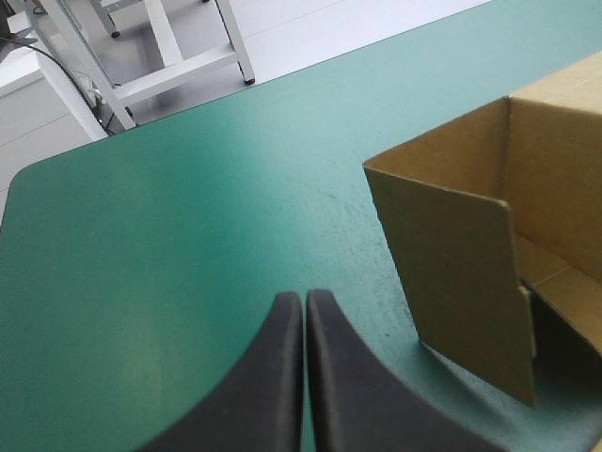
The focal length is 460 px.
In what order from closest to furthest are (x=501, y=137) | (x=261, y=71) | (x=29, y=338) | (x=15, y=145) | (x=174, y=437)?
(x=174, y=437)
(x=501, y=137)
(x=29, y=338)
(x=15, y=145)
(x=261, y=71)

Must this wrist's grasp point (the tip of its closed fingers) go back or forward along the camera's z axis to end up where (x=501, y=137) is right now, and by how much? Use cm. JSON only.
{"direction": "forward", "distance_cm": 20.9}

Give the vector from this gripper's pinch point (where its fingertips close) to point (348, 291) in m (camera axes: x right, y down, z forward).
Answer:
(0.045, 0.049, 0.305)

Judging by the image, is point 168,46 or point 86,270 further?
point 168,46

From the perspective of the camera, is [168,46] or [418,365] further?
[168,46]

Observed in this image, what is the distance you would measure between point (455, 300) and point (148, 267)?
31.9cm

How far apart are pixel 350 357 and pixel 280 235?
15.64 inches

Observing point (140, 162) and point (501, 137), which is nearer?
point (501, 137)

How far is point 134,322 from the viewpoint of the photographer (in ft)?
1.468

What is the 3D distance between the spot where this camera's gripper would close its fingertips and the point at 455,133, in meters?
0.230

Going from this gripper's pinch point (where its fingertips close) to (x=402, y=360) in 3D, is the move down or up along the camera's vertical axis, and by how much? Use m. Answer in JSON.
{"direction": "down", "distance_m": 0.096}

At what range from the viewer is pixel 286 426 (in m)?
0.064

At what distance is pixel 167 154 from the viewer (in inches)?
23.49

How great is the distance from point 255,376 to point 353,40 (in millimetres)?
1770

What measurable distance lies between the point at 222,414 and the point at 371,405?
0.022 metres

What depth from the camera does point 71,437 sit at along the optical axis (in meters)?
0.389

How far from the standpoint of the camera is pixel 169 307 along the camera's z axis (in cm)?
45.0

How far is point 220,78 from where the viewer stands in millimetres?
1749

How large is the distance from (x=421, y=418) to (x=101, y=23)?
2555mm

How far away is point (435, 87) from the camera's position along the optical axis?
58.2 centimetres

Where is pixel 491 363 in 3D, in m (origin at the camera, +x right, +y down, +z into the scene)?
(0.128, 0.106, 0.310)

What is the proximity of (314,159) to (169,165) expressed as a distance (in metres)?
0.184

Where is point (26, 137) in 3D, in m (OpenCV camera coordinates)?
(-0.709, -0.173, 1.233)

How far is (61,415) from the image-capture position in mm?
403

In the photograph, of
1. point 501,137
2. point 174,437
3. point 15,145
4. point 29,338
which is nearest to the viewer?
point 174,437

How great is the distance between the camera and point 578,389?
34.0 centimetres

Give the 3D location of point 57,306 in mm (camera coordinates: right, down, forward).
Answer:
(-243, 105, 477)
